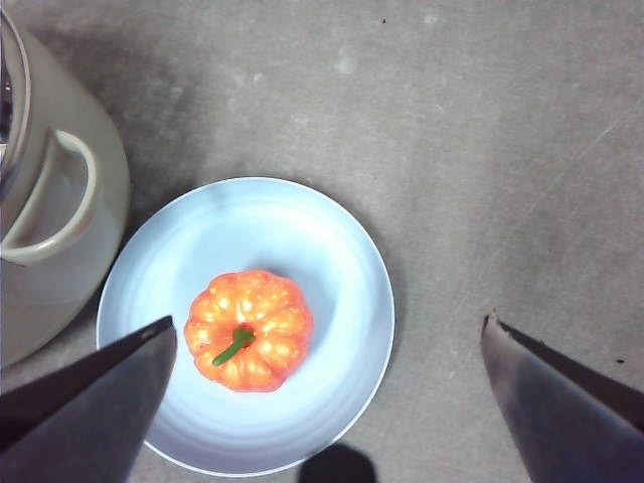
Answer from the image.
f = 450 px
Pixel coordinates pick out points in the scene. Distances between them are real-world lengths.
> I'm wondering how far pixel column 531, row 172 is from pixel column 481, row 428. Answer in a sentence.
The distance is about 0.193 m.
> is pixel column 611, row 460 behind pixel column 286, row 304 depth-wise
nope
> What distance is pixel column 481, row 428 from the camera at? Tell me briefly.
Depth: 0.304 m.
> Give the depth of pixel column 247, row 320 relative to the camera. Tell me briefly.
Around 0.273 m.
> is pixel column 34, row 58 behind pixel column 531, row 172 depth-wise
nope
